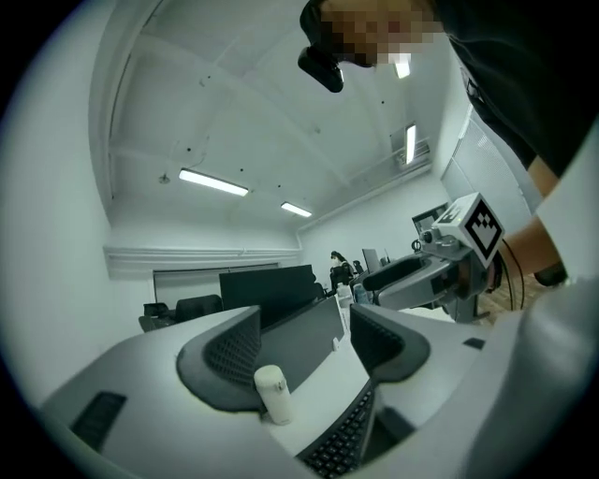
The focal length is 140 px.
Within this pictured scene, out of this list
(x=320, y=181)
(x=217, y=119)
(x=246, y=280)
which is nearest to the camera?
(x=246, y=280)

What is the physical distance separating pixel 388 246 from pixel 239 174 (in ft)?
13.788

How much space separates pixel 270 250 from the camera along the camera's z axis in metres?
3.876

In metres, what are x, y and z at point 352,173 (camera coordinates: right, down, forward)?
(1.469, -1.941, 3.798)

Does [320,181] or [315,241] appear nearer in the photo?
[320,181]

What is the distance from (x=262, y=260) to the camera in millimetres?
4099

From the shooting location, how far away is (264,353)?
325 millimetres

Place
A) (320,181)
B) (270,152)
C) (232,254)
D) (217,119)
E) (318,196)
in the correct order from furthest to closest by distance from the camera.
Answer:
(318,196), (320,181), (232,254), (270,152), (217,119)

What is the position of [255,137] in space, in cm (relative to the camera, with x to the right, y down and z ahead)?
(-80.8, -174.6, 205.3)

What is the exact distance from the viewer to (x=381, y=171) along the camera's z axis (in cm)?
364.0

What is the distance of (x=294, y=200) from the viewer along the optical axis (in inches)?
166.55

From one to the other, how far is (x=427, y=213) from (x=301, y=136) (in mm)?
3756

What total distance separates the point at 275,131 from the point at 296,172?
1190 mm

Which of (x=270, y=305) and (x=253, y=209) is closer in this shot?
(x=270, y=305)

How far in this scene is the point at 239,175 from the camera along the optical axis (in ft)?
8.839

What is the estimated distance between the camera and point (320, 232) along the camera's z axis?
4854mm

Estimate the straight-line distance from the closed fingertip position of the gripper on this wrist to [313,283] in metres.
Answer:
0.806

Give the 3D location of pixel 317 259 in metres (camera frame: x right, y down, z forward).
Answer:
(0.535, 0.692, 4.810)

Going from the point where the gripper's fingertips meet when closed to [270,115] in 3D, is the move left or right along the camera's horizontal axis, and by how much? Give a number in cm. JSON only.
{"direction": "left", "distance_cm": 47.7}

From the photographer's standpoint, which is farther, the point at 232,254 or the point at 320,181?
the point at 320,181

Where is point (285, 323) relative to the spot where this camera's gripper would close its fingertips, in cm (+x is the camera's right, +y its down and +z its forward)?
(-6.2, 22.6, 32.0)

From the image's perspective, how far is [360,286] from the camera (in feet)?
2.621

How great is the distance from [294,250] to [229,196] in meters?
2.604

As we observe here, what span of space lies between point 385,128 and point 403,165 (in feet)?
4.347

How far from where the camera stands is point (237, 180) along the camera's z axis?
9.149ft

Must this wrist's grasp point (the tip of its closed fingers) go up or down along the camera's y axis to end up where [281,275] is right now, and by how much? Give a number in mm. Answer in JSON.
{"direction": "down", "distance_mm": 122}

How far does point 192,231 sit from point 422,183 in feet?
19.512
